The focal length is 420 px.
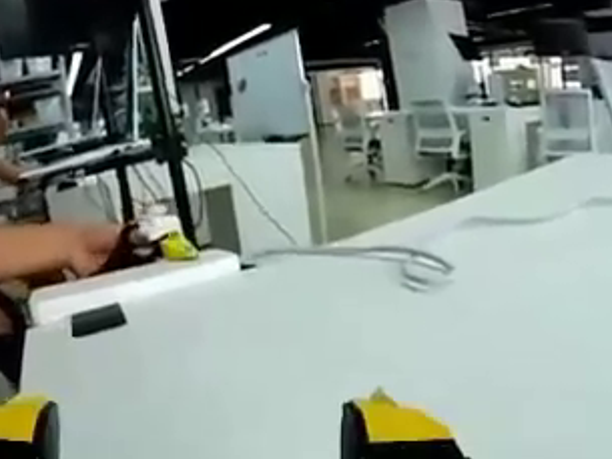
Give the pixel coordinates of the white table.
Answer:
(562, 329)

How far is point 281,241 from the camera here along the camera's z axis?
2084mm

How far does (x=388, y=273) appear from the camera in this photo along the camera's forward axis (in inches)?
15.63

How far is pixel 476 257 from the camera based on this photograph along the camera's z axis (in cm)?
40.5

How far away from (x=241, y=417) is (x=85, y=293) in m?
0.24

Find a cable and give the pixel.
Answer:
[394,253]

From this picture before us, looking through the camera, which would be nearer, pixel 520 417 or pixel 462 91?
pixel 520 417

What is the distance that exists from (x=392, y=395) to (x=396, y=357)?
4.0 centimetres

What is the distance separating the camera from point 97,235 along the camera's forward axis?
51.7cm

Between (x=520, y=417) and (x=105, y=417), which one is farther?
(x=105, y=417)

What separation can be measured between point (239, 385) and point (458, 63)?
6.58 meters

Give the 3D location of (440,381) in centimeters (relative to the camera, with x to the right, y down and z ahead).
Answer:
(8.3, 8.8, 23.2)

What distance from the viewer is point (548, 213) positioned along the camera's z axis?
509 millimetres

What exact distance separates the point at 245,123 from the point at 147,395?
9.336 ft

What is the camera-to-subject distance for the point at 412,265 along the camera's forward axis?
40.7 cm

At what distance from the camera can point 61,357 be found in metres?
0.28

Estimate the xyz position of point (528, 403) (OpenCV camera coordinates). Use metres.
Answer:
(0.129, 0.094, 0.197)

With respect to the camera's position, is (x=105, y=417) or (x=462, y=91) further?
(x=462, y=91)

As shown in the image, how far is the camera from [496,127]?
3171 mm
